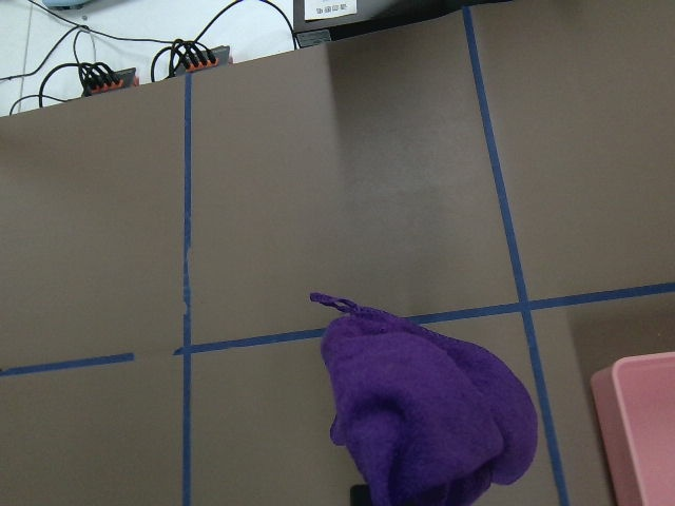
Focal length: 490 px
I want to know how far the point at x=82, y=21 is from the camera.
Close to 93.0 cm.
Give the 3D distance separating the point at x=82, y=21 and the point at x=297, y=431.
Looks like 86.9 cm.
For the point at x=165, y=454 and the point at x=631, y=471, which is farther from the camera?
Probably the point at x=165, y=454.
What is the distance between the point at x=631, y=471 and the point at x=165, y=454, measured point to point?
roughly 48.4 cm
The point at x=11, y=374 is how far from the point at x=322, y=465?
Looks like 43.4 cm.
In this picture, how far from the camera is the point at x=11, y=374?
I'd say 64.3 cm.
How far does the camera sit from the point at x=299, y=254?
The camera is 60.9 cm from the point at x=299, y=254.
